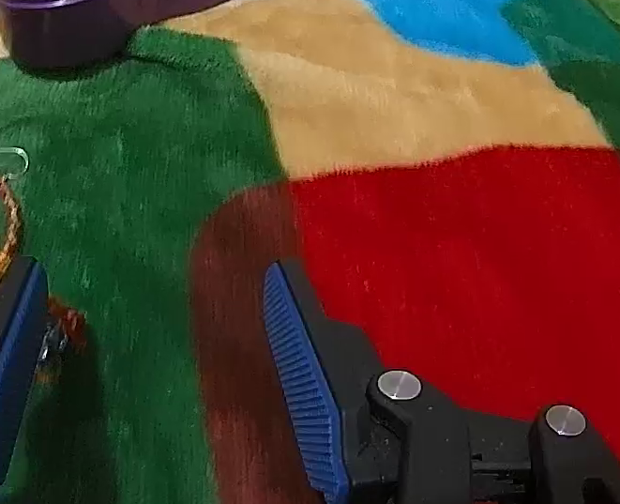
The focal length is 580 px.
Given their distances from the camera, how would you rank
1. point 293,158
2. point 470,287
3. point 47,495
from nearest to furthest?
point 47,495 → point 470,287 → point 293,158

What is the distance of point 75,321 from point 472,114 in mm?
124

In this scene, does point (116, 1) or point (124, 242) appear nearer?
point (124, 242)

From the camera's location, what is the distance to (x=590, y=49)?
0.199 metres

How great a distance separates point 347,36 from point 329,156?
0.058m

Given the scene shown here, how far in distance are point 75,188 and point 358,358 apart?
0.104 m

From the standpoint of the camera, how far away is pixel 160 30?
186 millimetres

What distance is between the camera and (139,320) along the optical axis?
0.445ft

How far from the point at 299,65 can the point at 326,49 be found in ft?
0.070

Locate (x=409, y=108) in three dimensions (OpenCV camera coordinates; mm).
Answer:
(30, -40, 164)

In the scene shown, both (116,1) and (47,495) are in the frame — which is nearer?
(47,495)

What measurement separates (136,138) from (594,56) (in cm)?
17.3

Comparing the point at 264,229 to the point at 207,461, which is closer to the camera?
the point at 207,461

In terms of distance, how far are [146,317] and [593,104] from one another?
6.12 inches

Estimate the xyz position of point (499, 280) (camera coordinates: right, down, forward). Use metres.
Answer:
(0.048, 0.009, 0.140)

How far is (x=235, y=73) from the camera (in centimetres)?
17.2

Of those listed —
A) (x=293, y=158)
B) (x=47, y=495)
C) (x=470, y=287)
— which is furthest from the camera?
(x=293, y=158)

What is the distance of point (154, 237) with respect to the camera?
14.8 centimetres

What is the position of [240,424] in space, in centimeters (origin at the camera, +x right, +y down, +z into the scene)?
(-1.3, 3.8, 12.5)

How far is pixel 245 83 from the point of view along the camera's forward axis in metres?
0.171

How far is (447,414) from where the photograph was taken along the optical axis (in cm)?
8.3

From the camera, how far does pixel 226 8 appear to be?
0.204 metres

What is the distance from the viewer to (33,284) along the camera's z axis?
98 mm
